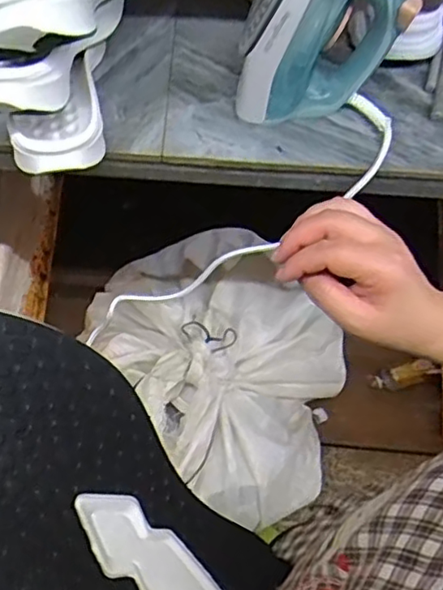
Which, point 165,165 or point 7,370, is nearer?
point 7,370

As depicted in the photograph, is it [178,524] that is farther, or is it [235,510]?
[235,510]

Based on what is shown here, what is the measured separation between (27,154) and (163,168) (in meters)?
0.145

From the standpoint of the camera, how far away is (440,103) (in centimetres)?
68.9

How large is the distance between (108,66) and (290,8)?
23.6 centimetres

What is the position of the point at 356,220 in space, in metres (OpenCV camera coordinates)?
(0.084, -0.046, 0.418)

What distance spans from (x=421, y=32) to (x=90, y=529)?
62.4 centimetres

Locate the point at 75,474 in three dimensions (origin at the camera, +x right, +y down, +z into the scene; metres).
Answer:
(-0.052, 0.064, 0.214)

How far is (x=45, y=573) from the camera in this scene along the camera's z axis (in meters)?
0.197

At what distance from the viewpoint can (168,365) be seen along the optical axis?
110.1 centimetres

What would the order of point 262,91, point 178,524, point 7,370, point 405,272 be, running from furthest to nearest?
1. point 262,91
2. point 405,272
3. point 178,524
4. point 7,370

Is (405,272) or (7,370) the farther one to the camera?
(405,272)

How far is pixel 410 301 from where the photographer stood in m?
0.416

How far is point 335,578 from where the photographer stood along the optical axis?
0.327m

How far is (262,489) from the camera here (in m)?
1.136

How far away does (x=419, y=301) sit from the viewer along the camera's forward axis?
1.383 ft

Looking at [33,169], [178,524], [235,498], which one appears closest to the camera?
[178,524]

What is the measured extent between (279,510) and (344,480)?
315mm

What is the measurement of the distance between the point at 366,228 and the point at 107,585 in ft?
0.922

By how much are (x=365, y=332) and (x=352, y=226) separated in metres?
0.069

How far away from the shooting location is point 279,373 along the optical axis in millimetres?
1220

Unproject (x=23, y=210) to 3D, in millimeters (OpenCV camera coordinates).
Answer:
(-370, -158, 1142)

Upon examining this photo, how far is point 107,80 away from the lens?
26.66 inches
